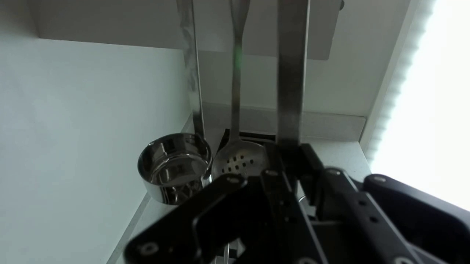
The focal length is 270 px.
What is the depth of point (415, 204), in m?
0.103
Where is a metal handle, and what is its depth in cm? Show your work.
Pixel: (289, 96)
Edge pixels: (277, 73), (304, 73)
Size in the image = 304 - 277 = 27 px
True size ≈ 1.3 cm
Distance = focal length * true size / size in the image = 270 * 1.3 / 27 = 13.0 cm
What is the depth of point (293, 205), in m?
0.096
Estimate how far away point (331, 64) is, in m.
0.930
